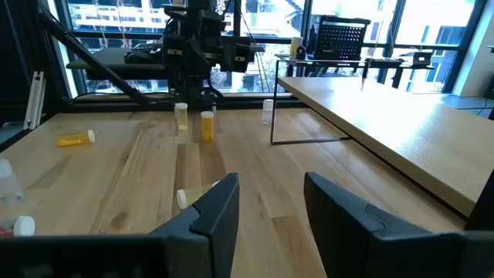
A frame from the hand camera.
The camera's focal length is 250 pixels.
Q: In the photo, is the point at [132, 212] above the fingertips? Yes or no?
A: no
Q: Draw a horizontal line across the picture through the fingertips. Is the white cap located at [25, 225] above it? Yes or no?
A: no
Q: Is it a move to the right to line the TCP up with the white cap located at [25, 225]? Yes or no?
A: no
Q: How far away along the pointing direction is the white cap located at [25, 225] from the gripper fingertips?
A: approximately 13.3 centimeters
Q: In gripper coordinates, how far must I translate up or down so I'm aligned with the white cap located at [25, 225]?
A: down 13.5 centimeters
